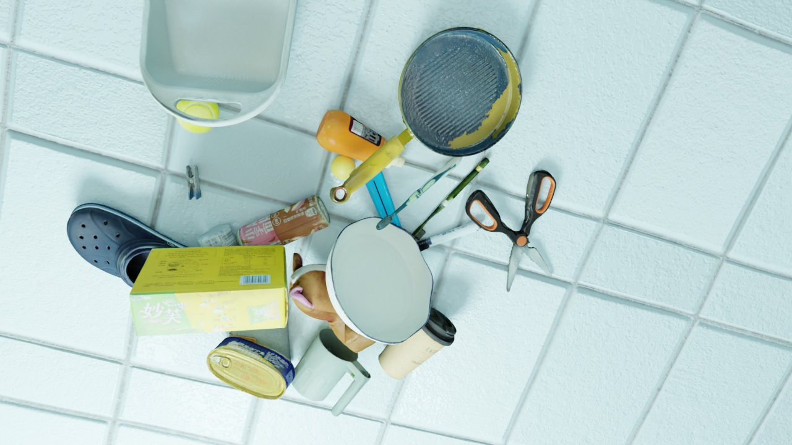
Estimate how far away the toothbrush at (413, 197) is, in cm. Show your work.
Opposite edges: (377, 228), (459, 157)
True size across the line of sight ≈ 17.9 cm
Size in the image = √((459 − 377)² + (228 − 157)²) = 108 px
Focal length ≈ 570 px
Distance from the camera = focal length × true size ÷ size in the image = 570 × 17.9 ÷ 108 = 94.5 cm
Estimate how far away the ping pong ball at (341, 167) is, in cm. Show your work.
Opposite edges: (330, 167), (355, 167)
True size across the line of sight ≈ 4.2 cm
Size in the image = 355 − 330 = 25 px
Distance from the camera = focal length × true size ÷ size in the image = 570 × 4.2 ÷ 25 = 95.8 cm
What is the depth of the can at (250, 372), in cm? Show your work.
Opposite edges: (212, 350), (289, 384)
True size across the line of sight ≈ 14.7 cm
Size in the image = √((289 − 212)² + (384 − 350)²) = 84 px
Distance from the camera = focal length × true size ÷ size in the image = 570 × 14.7 ÷ 84 = 99.8 cm
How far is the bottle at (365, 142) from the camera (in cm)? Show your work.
Opposite edges: (319, 125), (404, 159)
True size across the line of sight ≈ 14.8 cm
Size in the image = √((404 − 319)² + (159 − 125)²) = 92 px
Distance from the camera = focal length × true size ÷ size in the image = 570 × 14.8 ÷ 92 = 91.7 cm
